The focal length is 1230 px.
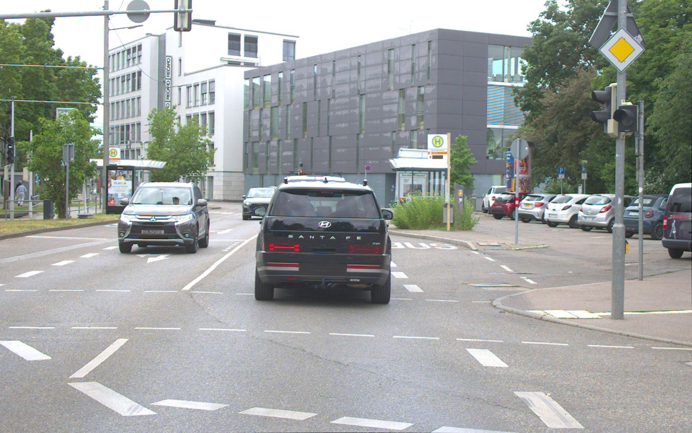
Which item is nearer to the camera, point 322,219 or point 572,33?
point 322,219

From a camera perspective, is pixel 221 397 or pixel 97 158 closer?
pixel 221 397

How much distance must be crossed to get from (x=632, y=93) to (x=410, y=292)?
31.0 m

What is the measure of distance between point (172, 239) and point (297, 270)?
13035 mm

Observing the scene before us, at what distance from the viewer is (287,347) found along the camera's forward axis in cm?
1225

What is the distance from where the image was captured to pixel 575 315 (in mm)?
16419

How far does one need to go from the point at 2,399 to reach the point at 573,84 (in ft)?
184

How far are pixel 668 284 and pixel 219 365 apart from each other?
12.4m

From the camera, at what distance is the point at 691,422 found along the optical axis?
859 centimetres

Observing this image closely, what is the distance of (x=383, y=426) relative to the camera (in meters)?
8.27

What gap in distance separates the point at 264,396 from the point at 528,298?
398 inches

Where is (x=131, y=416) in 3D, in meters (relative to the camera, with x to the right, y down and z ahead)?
(-1.46, 1.39, 8.49)

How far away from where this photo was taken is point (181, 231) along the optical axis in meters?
28.6

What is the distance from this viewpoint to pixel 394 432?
8.16 m

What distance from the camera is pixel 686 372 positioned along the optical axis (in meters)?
11.8

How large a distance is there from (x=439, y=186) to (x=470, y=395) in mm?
44180

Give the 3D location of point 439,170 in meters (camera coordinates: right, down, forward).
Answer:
(3.83, -1.64, 49.17)

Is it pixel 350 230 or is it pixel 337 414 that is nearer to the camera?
pixel 337 414

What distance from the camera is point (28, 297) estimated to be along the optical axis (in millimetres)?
17557

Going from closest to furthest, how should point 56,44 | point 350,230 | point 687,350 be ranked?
point 687,350 → point 350,230 → point 56,44

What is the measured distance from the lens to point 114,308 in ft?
52.6

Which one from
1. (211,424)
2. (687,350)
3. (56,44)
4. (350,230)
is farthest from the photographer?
(56,44)

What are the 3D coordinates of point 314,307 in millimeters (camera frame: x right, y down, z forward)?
(-396, 1291, 16852)
